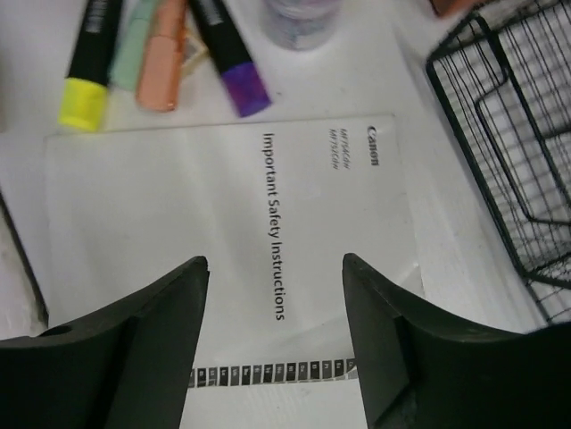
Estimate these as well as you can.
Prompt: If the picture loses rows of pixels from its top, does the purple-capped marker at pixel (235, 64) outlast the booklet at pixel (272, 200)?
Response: no

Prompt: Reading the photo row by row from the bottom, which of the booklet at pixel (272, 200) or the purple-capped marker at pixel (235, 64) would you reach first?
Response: the booklet

